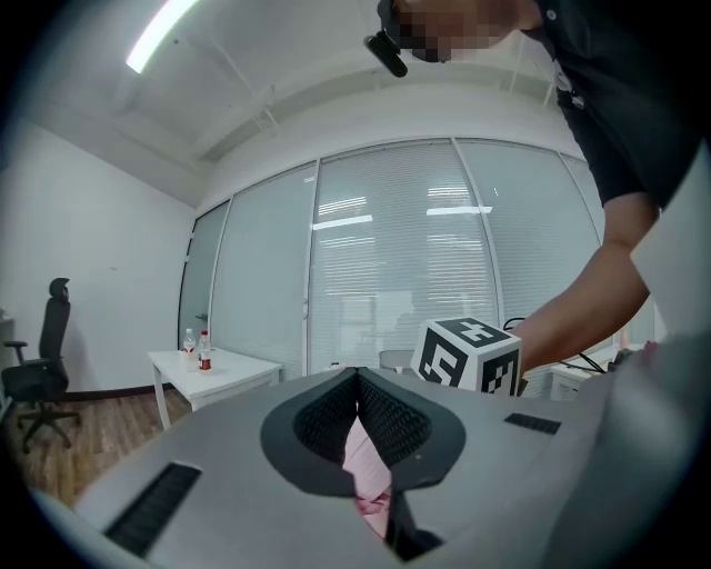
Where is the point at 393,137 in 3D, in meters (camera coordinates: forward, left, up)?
(1.069, -0.294, 1.195)

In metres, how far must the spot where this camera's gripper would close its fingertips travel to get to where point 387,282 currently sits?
0.830

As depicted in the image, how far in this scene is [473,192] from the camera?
0.853 metres

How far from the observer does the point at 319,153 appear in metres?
1.230

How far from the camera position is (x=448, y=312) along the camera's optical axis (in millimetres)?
808

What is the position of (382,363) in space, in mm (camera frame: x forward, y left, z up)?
(651, -105, -319)

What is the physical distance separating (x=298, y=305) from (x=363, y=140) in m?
1.401

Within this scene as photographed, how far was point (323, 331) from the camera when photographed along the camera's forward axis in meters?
0.976

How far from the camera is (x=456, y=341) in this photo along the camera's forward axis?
124 mm

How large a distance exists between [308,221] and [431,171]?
925mm

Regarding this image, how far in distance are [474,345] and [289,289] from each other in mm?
1108

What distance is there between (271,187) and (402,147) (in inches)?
46.40

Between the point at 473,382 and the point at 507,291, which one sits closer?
the point at 473,382

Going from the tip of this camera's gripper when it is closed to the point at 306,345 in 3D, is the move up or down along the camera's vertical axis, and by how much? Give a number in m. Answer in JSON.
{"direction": "down", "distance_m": 0.305}

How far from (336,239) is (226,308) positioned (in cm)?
112.2

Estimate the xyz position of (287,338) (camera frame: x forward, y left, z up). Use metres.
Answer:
(1.028, 0.456, -0.341)

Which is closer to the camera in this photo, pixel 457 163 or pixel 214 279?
pixel 457 163

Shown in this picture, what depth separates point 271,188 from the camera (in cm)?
132.0

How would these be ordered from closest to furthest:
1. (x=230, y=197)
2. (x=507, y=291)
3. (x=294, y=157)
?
(x=507, y=291)
(x=294, y=157)
(x=230, y=197)

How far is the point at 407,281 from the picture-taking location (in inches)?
35.14

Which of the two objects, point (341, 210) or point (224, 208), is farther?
point (224, 208)

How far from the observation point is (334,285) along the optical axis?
3.293 feet

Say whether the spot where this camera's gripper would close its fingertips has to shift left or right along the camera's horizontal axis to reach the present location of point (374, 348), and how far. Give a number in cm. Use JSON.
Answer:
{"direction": "right", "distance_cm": 9.0}

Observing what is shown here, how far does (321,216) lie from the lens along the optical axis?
1.114 m

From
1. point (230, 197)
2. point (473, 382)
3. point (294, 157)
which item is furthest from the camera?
point (230, 197)

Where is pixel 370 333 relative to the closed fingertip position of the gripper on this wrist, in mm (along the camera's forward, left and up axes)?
(792, -66, -209)

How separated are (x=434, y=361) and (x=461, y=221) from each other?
0.997 metres
